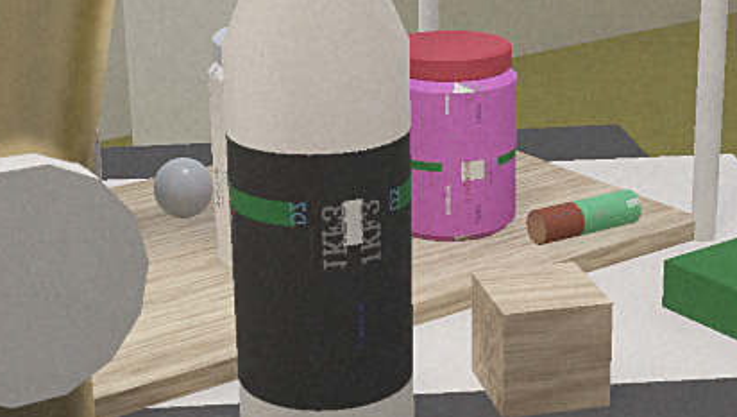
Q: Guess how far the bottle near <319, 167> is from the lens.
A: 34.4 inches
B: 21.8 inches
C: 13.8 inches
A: B: 21.8 inches
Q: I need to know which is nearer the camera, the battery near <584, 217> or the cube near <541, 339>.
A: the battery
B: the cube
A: B: the cube
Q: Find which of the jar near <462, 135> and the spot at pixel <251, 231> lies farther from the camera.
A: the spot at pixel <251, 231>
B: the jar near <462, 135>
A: B: the jar near <462, 135>
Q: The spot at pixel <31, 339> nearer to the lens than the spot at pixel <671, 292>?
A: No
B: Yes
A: B: Yes
